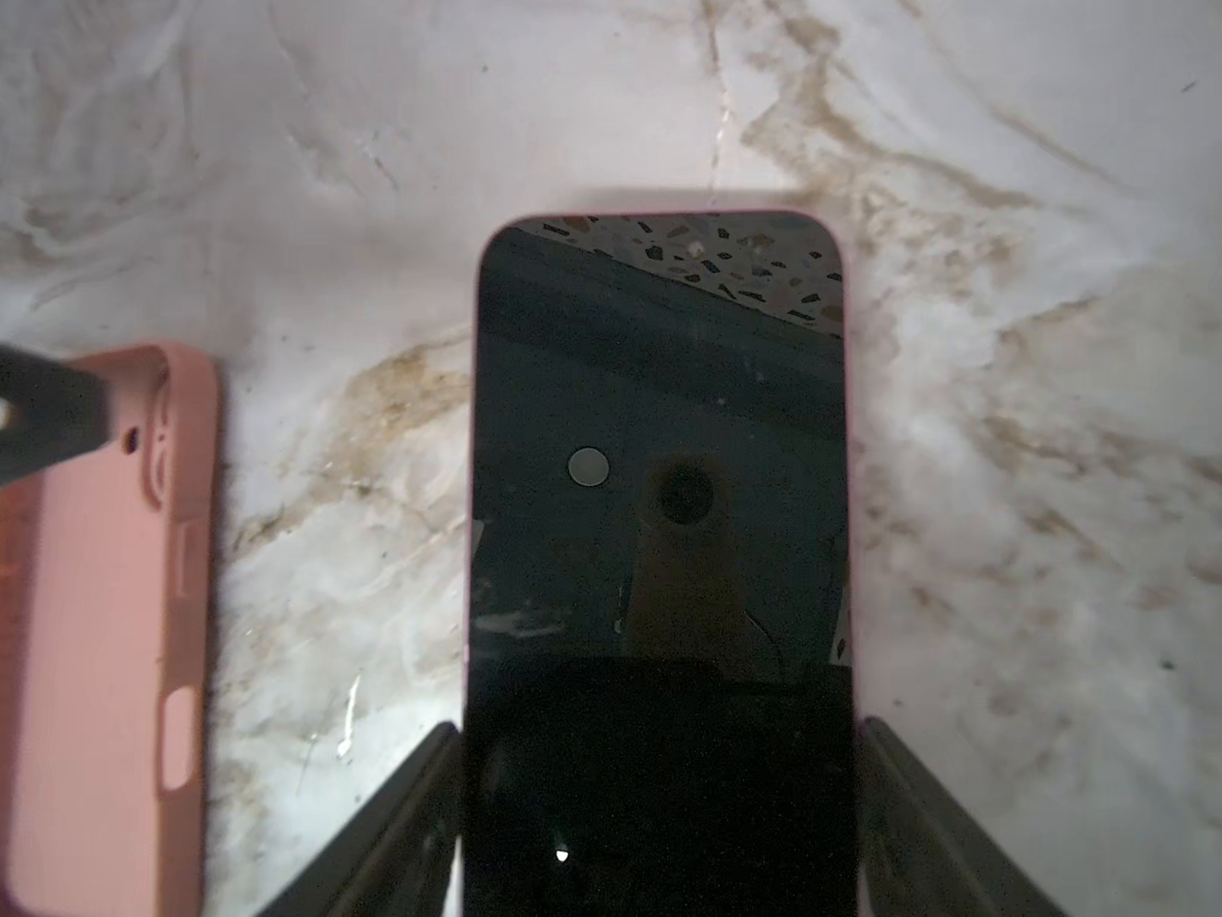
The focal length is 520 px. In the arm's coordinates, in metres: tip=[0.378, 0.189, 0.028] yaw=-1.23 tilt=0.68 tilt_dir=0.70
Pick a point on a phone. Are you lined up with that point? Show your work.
Phone: at (663, 791)
Going straight down, the gripper lands at: (656, 748)
Offset right in the picture ~ 0.002 m
Offset up in the picture ~ -0.005 m
Picture right, in the arm's axes = (cos(yaw), sin(yaw)) = (cos(-1.23), sin(-1.23)) = (0.334, -0.942)
Picture up, in the arm's axes = (-sin(yaw), cos(yaw)) = (0.942, 0.334)
Move = offset right * picture right + offset up * picture up = 0.002 * (0.334, -0.942) + (-0.005) * (0.942, 0.334) = (-0.004, -0.004) m
Target = tip + move = (0.378, 0.189) + (-0.004, -0.004) = (0.374, 0.185) m
Distance to move = sqrt((-0.004)**2 + (-0.004)**2) = 0.006 m
Lined up (within 0.02 m)? 0.006 < 0.02, so yes
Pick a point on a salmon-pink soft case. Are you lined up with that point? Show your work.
Salmon-pink soft case: at (82, 804)
Going straight down, the gripper lands at: (656, 748)
Offset right in the picture ~ -0.167 m
Offset up in the picture ~ -0.032 m
Picture right, in the arm's axes = (cos(yaw), sin(yaw)) = (cos(-1.23), sin(-1.23)) = (0.334, -0.942)
Picture up, in the arm's axes = (-sin(yaw), cos(yaw)) = (0.942, 0.334)
Move = offset right * picture right + offset up * picture up = -0.167 * (0.334, -0.942) + (-0.032) * (0.942, 0.334) = (-0.086, 0.147) m
Target = tip + move = (0.378, 0.189) + (-0.086, 0.147) = (0.292, 0.336) m
Distance to move = sqrt((-0.086)**2 + 0.147**2) = 0.170 m
Lined up (within 0.02 m)? 0.170 >= 0.02, so no
